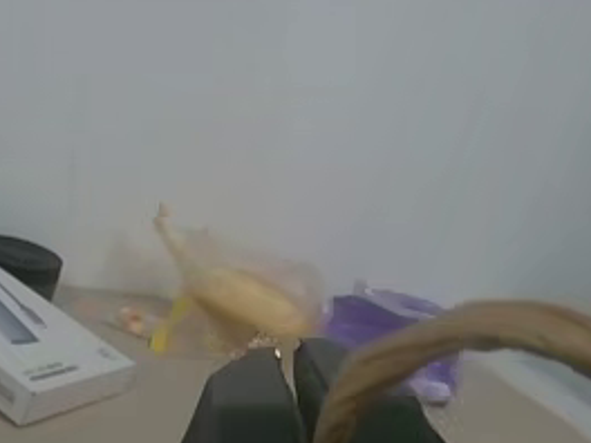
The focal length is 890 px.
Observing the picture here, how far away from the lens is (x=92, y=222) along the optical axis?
671mm

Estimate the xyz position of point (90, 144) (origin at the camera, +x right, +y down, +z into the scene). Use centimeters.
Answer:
(-15.2, -5.7, 65.1)

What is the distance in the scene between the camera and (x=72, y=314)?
0.624 metres

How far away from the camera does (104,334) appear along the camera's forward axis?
0.608 metres

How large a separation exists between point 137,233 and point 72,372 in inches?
8.99

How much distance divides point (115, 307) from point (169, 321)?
4.3 cm

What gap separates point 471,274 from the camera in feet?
3.088

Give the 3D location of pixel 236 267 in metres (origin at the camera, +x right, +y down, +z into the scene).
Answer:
(-0.045, 0.035, 0.656)

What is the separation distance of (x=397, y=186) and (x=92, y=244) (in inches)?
12.03

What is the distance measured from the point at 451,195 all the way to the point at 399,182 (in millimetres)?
70

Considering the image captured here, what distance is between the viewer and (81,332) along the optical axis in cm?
53.0

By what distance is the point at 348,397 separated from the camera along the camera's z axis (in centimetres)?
7.0

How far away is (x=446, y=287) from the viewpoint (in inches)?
36.48

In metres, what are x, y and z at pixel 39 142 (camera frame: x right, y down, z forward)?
(-0.184, -0.057, 0.627)

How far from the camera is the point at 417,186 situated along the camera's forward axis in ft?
2.820

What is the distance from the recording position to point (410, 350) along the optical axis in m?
0.072
